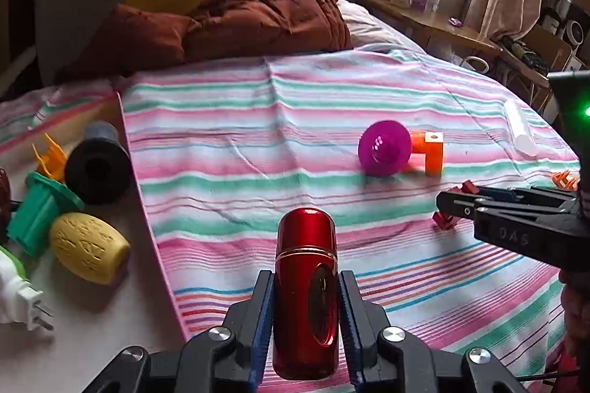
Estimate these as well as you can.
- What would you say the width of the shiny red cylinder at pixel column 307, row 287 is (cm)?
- Probably around 2.3 cm.
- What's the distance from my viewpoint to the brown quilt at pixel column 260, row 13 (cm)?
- Close to 40.1 cm.
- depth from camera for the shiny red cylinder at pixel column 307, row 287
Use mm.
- Looks like 101 mm.
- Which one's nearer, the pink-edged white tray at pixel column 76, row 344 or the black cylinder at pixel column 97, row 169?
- Should be the pink-edged white tray.
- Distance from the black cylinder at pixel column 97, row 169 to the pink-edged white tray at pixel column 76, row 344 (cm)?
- Approximately 12.8 cm.
